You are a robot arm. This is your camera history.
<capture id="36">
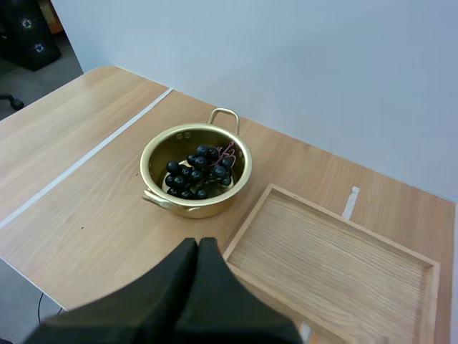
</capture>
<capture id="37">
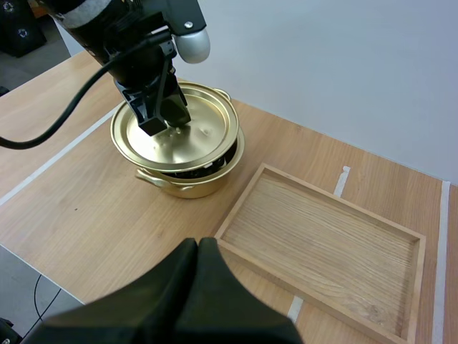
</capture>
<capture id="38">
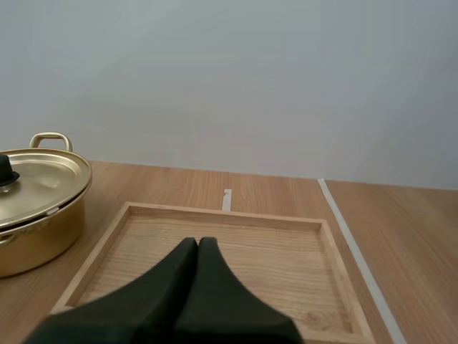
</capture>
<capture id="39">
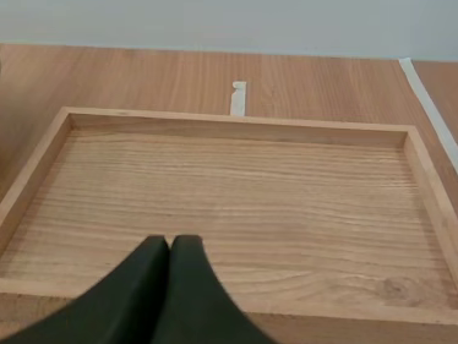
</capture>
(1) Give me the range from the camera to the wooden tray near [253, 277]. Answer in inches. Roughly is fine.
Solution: 10 inches
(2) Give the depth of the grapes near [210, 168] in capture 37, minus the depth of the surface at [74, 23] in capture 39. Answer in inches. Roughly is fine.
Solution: -3 inches
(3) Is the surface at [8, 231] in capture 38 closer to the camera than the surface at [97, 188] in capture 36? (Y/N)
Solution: Y
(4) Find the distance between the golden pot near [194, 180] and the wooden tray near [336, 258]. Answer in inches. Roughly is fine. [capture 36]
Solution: 9 inches
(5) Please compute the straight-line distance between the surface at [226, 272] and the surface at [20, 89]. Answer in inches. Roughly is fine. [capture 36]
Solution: 89 inches
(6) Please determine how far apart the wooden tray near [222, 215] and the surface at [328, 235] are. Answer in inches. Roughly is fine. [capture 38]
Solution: 5 inches
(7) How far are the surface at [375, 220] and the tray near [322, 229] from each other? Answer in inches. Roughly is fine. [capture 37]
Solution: 3 inches
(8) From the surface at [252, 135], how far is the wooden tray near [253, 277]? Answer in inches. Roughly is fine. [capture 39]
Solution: 5 inches
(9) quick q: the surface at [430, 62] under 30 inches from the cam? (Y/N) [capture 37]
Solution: Y
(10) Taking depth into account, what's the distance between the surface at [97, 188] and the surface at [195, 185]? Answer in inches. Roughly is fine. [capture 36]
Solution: 7 inches
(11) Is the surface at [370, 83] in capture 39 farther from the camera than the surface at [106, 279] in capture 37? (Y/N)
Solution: Y
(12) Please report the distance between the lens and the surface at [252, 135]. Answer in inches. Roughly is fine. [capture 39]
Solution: 14 inches
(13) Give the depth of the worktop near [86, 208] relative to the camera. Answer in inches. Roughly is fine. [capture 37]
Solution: 16 inches
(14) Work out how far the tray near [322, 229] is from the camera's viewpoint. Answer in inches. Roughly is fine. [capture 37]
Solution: 16 inches
